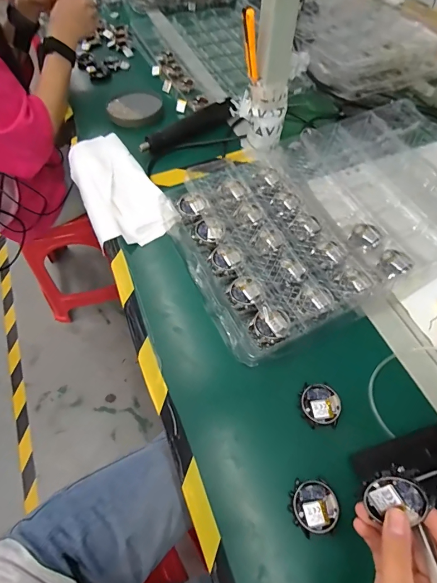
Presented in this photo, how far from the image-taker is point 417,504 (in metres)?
0.26

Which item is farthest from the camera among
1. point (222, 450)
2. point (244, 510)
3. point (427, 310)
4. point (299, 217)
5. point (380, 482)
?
point (222, 450)

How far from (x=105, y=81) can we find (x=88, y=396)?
3.087 ft

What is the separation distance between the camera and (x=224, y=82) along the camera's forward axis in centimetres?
77.8

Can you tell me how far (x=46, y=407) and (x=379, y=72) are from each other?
1321mm

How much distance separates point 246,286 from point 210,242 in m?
0.09

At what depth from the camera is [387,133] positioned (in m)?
0.60

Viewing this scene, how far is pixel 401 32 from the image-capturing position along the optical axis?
789 mm

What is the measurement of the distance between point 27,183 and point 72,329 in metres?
0.62

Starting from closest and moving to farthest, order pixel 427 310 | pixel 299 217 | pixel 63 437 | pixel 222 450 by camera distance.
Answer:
pixel 427 310 → pixel 299 217 → pixel 222 450 → pixel 63 437

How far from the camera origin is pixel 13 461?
1.11 metres

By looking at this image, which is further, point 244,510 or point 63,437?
point 63,437

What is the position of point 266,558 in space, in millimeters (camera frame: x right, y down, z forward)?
(104, 575, 738)

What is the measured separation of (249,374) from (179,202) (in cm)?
54.8

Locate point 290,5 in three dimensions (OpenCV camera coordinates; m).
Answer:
(0.094, -0.373, 0.446)

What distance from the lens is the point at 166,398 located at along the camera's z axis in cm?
41.3

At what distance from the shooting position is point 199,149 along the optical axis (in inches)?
25.89

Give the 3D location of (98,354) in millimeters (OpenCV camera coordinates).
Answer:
(-428, 224, 1227)

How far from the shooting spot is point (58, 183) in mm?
803

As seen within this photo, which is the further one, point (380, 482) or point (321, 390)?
point (321, 390)

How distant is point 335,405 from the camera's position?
40.3cm

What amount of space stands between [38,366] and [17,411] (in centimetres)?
15.4

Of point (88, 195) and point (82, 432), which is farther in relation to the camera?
point (82, 432)
